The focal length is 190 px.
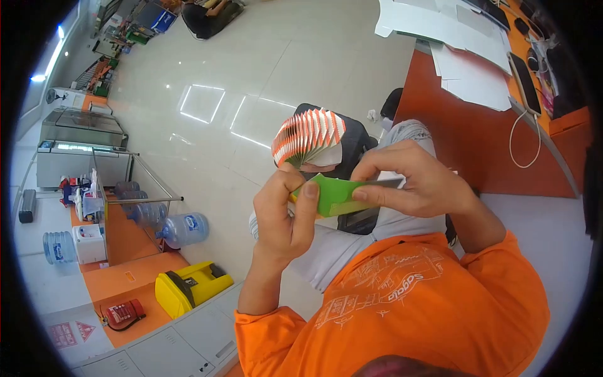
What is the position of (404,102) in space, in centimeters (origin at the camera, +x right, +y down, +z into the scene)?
(31.8, -28.3, 51.6)

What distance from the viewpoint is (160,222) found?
1497 millimetres

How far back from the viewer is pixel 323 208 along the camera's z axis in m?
0.205

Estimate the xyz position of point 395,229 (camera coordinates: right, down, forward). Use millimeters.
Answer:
(266, 115, 519)

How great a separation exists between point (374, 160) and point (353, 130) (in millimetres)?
544

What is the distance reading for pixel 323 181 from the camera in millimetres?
194

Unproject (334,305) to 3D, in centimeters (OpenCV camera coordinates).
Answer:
(5.1, 20.5, 29.6)

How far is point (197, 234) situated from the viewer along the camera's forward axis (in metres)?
1.328

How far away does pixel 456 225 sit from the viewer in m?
0.232

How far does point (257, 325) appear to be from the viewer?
0.886ft

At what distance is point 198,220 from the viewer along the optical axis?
4.436ft

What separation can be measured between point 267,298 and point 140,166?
8.780ft

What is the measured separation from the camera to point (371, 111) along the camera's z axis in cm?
106.5

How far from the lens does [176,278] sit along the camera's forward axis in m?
0.901

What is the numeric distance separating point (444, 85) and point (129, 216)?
2271mm
